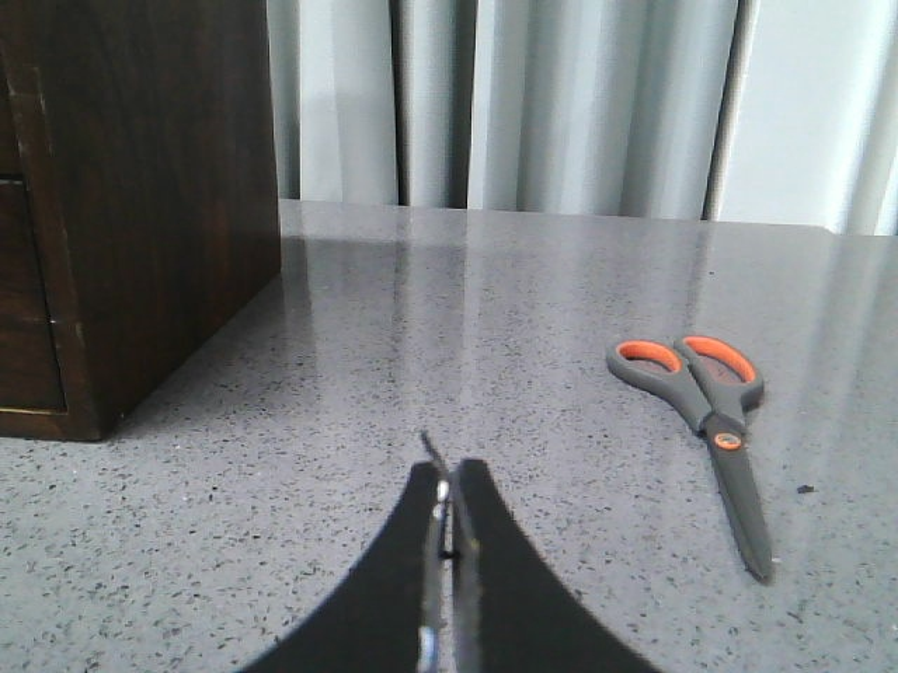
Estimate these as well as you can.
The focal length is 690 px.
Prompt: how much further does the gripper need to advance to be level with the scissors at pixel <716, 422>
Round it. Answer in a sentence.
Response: The along-axis distance from the fingertips to the scissors at pixel <716, 422> works out to 7 inches.

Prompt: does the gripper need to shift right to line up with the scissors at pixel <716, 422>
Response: yes

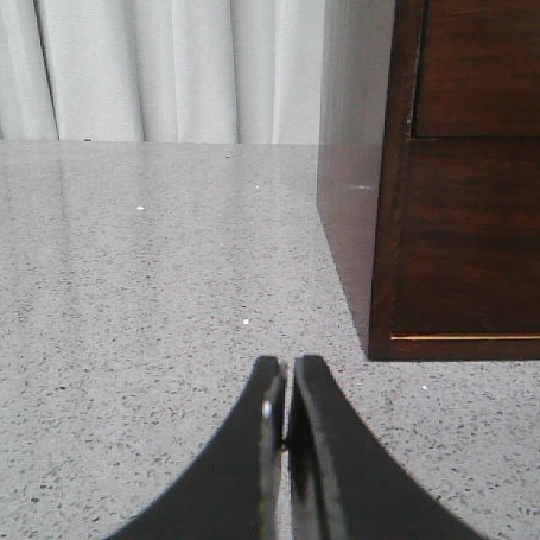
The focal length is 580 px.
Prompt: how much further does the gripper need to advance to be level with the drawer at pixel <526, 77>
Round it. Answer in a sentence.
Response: The along-axis distance from the fingertips to the drawer works out to 6 inches.

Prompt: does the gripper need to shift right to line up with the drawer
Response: yes

